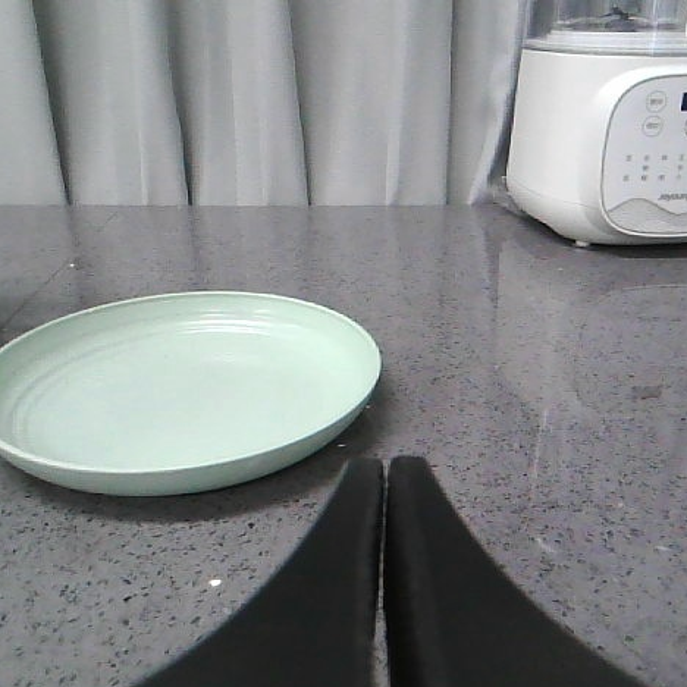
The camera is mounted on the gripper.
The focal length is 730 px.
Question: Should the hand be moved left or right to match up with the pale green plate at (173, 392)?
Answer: left

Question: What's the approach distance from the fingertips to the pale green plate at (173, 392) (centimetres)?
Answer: 24.3 centimetres

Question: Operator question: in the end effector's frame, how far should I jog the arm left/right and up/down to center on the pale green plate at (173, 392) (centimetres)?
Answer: left 10.8 centimetres, then down 9.7 centimetres

